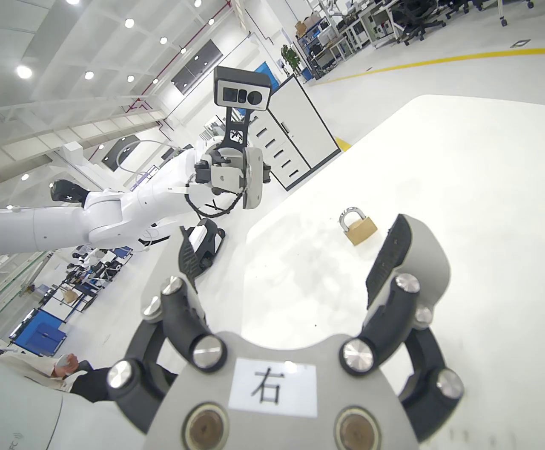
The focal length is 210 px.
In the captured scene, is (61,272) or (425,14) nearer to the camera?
(425,14)

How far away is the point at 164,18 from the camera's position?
12.936ft

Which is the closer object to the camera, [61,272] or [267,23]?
[61,272]

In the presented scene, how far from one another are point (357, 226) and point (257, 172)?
0.187 m

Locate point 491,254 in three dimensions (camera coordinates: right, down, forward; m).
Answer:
(0.213, 0.043, 0.190)

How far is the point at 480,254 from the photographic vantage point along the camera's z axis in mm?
197

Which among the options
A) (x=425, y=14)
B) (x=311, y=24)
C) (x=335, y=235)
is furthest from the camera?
(x=311, y=24)

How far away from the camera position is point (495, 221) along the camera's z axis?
207mm

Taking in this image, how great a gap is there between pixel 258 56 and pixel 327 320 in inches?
257.38

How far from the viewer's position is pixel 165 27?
4.167 meters

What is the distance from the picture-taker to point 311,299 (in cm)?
30.5

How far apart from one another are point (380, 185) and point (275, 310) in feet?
0.943

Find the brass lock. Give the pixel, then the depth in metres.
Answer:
[357, 228], 0.306 metres

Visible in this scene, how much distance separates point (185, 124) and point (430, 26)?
5.432m

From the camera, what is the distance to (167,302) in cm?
7.3

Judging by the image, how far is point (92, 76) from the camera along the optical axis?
12.022ft

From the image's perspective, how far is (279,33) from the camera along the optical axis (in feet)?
16.428

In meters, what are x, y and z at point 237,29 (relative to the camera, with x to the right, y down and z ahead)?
(-1.008, -4.680, 5.067)
